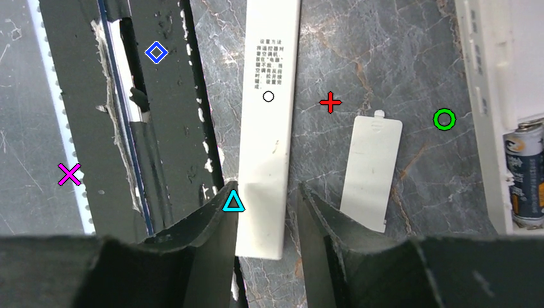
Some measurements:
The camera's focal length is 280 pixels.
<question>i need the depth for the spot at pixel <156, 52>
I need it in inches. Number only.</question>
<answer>7.1</answer>
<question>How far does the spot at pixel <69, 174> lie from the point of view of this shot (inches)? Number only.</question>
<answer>8.6</answer>
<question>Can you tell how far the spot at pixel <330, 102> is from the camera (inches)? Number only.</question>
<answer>6.0</answer>
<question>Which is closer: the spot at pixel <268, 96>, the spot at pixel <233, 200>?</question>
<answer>spot at pixel <233, 200></answer>
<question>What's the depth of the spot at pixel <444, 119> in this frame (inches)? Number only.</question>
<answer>5.4</answer>
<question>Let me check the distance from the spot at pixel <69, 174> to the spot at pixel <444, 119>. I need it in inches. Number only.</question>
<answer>10.3</answer>
